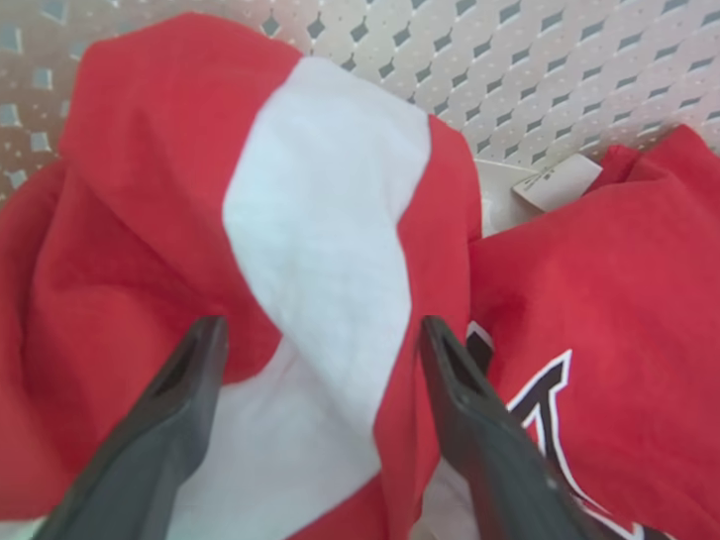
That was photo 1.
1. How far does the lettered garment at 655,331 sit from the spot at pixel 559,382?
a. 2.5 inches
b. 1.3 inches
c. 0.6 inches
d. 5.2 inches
b. 1.3 inches
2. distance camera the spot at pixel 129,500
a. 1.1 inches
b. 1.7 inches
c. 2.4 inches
c. 2.4 inches
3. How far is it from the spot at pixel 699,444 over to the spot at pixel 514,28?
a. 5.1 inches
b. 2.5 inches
a. 5.1 inches
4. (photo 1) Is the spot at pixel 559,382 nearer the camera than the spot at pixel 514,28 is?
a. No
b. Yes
b. Yes
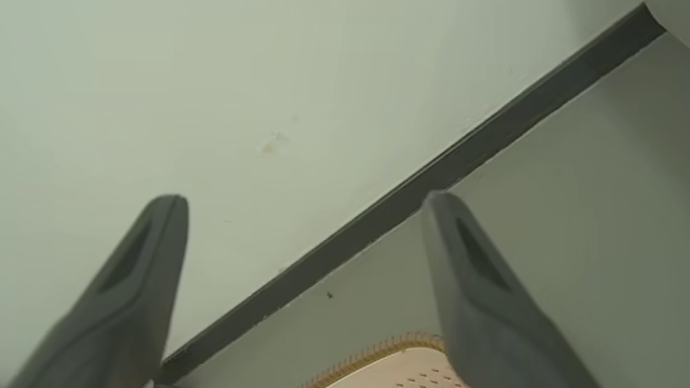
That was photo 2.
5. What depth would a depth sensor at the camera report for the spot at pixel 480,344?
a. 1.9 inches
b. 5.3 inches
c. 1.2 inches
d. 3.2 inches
d. 3.2 inches
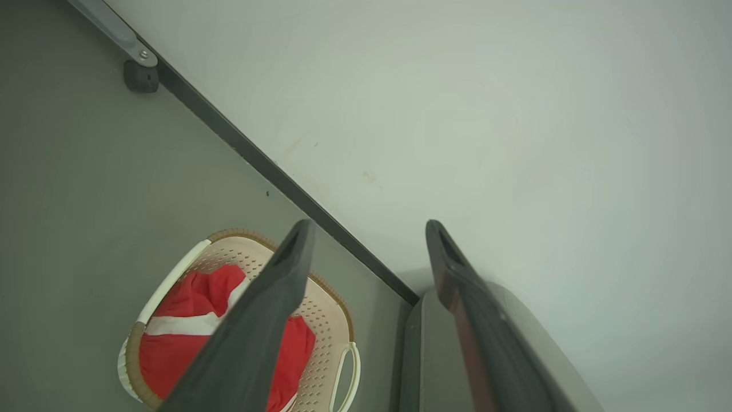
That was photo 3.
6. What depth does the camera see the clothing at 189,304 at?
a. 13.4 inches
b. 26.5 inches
a. 13.4 inches
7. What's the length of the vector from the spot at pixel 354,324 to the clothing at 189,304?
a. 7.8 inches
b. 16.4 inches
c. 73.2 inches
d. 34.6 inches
b. 16.4 inches
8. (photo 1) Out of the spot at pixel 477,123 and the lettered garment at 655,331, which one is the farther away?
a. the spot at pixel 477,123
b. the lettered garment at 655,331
a. the spot at pixel 477,123
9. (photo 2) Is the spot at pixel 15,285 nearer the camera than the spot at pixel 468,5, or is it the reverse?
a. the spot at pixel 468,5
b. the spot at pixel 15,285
a. the spot at pixel 468,5
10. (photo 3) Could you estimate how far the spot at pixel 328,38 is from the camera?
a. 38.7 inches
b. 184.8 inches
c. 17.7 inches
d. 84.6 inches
c. 17.7 inches
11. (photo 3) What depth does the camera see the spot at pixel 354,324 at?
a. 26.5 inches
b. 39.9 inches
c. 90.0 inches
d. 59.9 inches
a. 26.5 inches
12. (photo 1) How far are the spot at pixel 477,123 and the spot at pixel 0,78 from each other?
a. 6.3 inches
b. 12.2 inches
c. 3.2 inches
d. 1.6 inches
a. 6.3 inches
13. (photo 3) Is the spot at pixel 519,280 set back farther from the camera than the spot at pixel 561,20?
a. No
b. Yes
b. Yes
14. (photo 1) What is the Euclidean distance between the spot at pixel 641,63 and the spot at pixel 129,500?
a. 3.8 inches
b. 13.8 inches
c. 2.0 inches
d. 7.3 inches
d. 7.3 inches
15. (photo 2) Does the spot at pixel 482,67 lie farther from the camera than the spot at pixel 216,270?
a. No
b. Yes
a. No
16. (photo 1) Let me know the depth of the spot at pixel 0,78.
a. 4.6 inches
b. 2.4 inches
a. 4.6 inches
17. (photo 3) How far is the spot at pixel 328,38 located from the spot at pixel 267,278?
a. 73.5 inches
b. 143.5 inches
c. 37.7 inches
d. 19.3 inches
d. 19.3 inches
